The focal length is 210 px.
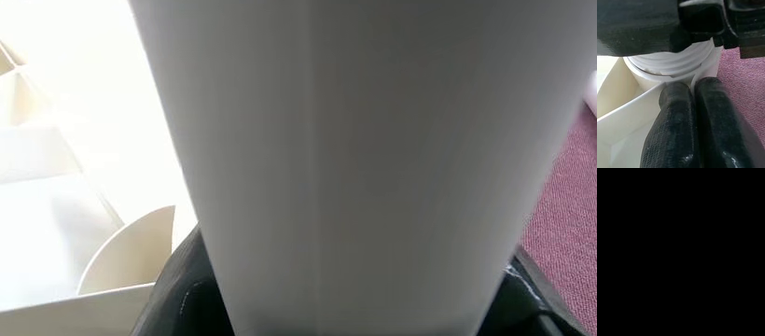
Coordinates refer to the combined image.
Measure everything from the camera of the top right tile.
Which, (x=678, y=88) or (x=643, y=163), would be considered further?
(x=678, y=88)

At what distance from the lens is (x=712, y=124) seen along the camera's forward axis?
6.2 centimetres

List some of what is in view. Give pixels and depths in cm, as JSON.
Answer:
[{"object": "corner socket", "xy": [644, 78], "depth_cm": 9.9}]

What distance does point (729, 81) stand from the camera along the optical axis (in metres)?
0.16

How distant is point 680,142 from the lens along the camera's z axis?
57 millimetres

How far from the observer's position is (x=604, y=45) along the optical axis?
6.0 centimetres

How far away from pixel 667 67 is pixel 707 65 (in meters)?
0.02

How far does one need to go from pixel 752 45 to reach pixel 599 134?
0.319ft

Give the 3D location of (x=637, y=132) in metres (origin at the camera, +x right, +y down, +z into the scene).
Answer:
(-0.029, 0.032, 0.139)

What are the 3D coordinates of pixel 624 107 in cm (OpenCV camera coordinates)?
(-2.8, 1.1, 10.4)

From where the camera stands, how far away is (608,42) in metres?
0.06

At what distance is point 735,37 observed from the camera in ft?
0.22

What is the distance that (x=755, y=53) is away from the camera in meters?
0.07

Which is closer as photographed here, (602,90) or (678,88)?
(678,88)

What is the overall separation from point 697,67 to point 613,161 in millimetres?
88

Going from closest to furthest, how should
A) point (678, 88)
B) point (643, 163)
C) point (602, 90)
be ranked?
point (643, 163), point (678, 88), point (602, 90)

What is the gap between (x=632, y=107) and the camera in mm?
106
